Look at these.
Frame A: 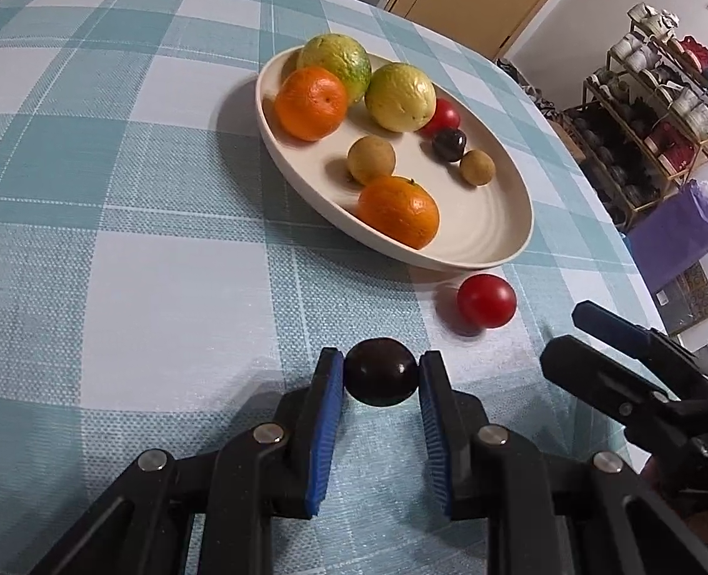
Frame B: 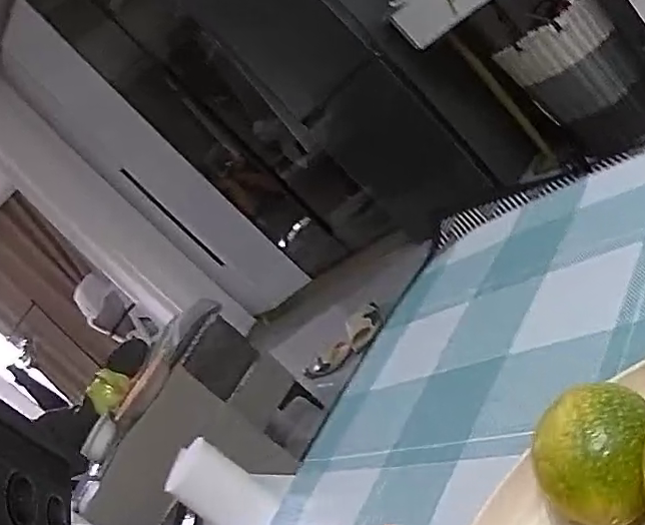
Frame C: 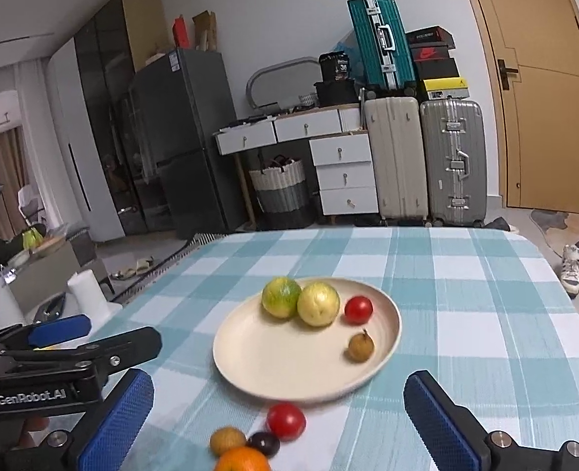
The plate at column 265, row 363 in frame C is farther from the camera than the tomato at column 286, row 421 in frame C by 0.097m.
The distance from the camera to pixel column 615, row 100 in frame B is 1.763m.
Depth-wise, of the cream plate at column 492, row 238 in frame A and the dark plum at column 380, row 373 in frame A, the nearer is the dark plum.
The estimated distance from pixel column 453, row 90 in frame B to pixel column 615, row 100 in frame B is 0.608m.
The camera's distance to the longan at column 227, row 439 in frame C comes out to 0.196m.
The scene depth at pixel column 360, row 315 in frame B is 2.439m.
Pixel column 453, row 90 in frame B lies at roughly 2.174m from the camera.
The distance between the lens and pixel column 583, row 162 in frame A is 1.602m.
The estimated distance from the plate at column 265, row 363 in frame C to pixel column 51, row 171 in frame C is 3.692m.
